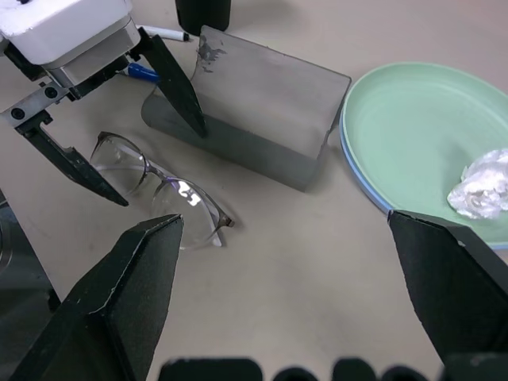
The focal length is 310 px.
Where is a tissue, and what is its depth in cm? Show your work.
Position in the image: (480, 190)
Edges: (477, 159), (477, 218)
Apparent size = 218 - 159 = 59 px
Actual size ≈ 4.3 cm
Depth = focal length · actual size / apparent size = 310 · 4.3 / 59 = 22.6 cm
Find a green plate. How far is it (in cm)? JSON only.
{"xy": [413, 136], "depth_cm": 27.4}
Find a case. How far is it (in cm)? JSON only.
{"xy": [263, 116], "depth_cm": 25.3}
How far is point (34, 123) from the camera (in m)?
0.161
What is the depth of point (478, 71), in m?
0.338
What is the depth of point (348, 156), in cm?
23.4
